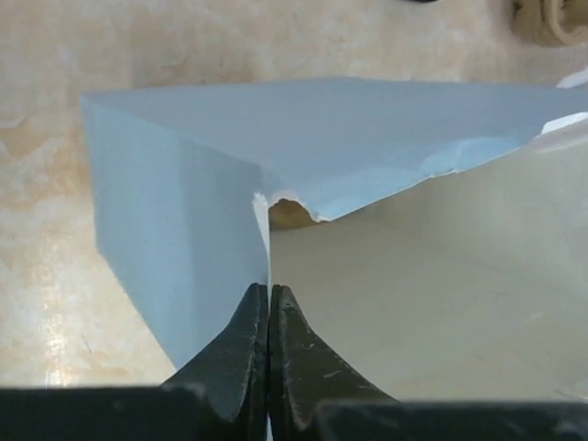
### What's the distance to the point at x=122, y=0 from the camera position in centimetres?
about 43.9 centimeters

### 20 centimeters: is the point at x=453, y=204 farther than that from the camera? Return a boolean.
true

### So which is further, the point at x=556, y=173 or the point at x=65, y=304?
the point at x=65, y=304

